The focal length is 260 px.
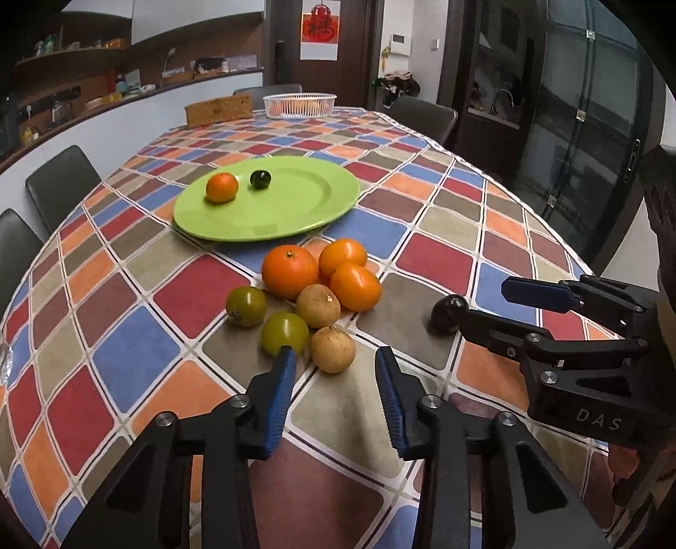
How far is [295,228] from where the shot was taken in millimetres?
222

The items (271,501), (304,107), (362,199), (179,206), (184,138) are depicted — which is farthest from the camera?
(304,107)

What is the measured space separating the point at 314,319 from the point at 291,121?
752 millimetres

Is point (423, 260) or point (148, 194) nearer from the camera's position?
point (423, 260)

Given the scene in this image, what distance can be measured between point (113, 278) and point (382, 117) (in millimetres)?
934

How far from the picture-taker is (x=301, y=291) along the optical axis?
6.62 inches

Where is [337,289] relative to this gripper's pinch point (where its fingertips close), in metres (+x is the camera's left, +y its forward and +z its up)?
(-0.002, 0.041, 0.033)

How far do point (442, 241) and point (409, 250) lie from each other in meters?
0.048

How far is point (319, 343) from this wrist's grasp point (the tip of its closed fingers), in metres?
0.015

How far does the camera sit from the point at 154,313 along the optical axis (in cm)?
17.2

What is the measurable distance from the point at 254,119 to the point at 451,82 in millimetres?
1550

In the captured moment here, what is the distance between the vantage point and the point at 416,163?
0.438 metres

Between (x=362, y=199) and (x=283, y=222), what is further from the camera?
(x=362, y=199)

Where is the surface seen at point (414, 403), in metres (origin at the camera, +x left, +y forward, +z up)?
(-0.027, 0.080, -0.040)

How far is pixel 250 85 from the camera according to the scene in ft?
4.548

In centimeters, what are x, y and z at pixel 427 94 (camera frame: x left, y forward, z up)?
(-73.5, 154.8, 152.9)

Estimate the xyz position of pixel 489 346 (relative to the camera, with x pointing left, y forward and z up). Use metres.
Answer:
(-0.079, 0.114, -0.030)

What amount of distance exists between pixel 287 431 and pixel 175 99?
215.4 centimetres

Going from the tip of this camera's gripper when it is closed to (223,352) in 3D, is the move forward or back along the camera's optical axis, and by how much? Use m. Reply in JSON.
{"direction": "forward", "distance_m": 0.025}

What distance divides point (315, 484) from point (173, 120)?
7.183ft

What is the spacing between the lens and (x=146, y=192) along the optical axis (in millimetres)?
334

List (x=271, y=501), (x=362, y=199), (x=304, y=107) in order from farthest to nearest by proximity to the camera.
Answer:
(x=304, y=107) > (x=362, y=199) > (x=271, y=501)

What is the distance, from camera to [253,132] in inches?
22.67

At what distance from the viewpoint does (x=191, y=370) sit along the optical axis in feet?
0.472

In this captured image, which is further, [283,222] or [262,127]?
[262,127]

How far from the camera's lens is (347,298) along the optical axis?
16.9 centimetres

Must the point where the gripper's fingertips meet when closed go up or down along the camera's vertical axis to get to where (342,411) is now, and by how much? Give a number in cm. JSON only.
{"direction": "down", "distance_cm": 3.5}
